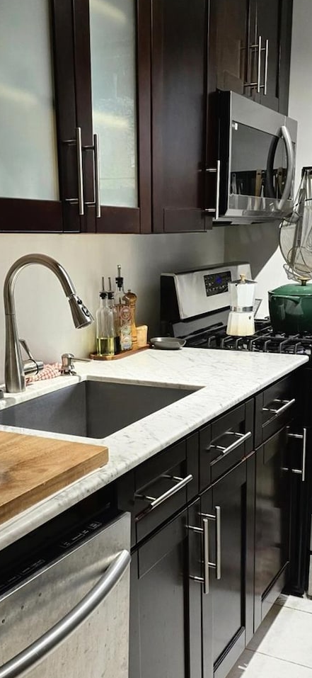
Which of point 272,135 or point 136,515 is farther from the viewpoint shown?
point 272,135

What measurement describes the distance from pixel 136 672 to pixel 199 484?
1.20ft

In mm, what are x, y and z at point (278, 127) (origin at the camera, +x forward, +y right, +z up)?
(2131, 402, 692)

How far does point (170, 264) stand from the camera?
7.30 ft

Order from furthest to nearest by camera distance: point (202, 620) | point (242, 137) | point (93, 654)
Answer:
point (242, 137) > point (202, 620) > point (93, 654)

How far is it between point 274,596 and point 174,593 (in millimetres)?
746

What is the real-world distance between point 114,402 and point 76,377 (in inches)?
4.2

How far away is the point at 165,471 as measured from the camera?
1073mm

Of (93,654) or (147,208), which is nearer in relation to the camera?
(93,654)

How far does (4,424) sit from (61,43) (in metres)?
0.72

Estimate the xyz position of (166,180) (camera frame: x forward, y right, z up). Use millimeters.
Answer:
(1603, 26, 395)

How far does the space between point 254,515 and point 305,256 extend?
919mm

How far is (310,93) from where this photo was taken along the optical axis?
7.92 feet

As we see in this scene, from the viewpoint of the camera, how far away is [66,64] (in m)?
1.17

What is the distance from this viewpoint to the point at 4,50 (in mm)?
1011

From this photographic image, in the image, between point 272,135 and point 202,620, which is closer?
point 202,620

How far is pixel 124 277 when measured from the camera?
6.40ft

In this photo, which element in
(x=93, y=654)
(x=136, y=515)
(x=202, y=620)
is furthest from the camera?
(x=202, y=620)

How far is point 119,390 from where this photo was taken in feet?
4.87

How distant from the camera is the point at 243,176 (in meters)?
1.90

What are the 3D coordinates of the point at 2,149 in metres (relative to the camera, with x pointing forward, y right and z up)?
(1.03, -0.25, 0.30)

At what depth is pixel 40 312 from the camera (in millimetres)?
1576

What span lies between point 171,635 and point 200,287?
128 centimetres
